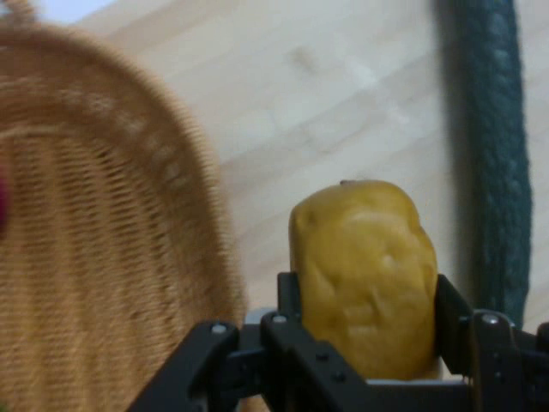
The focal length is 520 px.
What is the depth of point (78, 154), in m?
0.33
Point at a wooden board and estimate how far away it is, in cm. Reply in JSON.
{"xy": [326, 95], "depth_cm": 35.4}
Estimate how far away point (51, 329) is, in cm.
32.4
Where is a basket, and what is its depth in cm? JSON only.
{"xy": [95, 258], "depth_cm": 33.2}
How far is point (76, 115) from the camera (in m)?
0.32
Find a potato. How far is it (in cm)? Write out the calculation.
Position in the image: (364, 275)
Edge pixels: (298, 280), (437, 280)
Span in pixels = 437 - 298 = 139 px
Actual span ~ 4.2 cm
Distance from the camera = focal length * actual span / span in pixels = 520 * 4.2 / 139 = 15.7 cm
